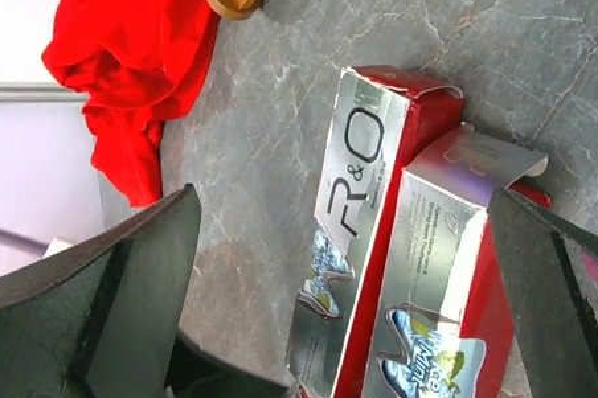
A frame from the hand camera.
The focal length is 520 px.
<question>If you guide a person facing the camera toward the box near (442, 332) by clock directions, with 12 straight ahead, is it closer to 9 o'clock or 3 o'clock?</question>
<answer>9 o'clock</answer>
<question>In which direction, left or right, would the box near (442, 332) travel across the frame if it were taken away from the middle?</question>
<answer>right</answer>
